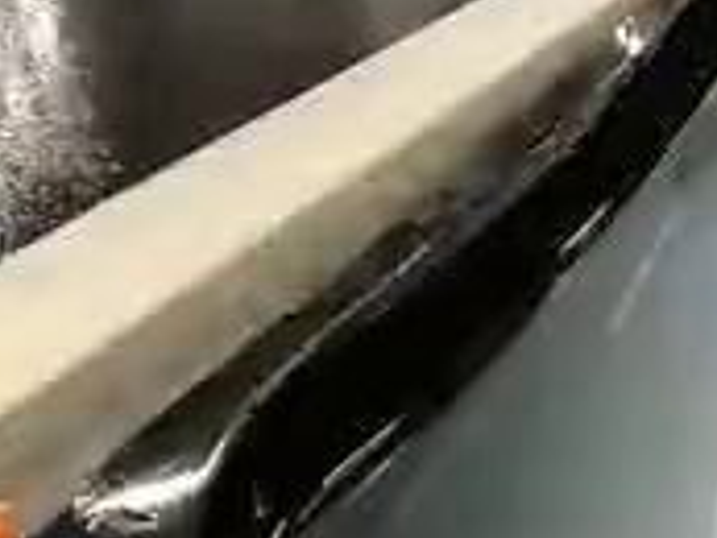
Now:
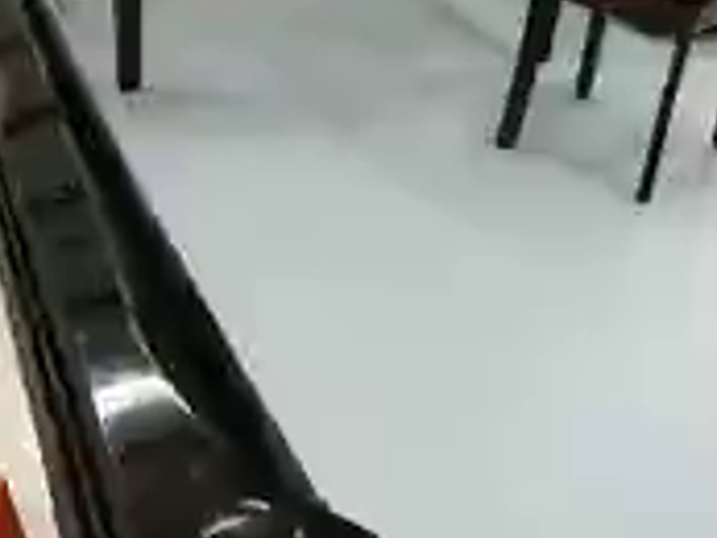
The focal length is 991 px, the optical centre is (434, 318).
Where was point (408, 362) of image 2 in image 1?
out of view
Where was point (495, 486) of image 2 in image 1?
out of view
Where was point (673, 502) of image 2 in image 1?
out of view
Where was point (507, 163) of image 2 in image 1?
out of view
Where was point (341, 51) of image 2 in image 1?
out of view
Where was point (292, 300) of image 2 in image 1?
out of view
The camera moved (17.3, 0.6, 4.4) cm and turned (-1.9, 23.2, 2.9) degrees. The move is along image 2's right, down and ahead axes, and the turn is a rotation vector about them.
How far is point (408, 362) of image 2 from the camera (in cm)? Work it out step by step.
Match in image 1: out of view, so can't triangulate
Estimated depth ~ 150.9 cm
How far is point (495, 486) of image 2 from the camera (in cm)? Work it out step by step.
Match in image 1: out of view, so can't triangulate
Estimated depth ~ 131.1 cm
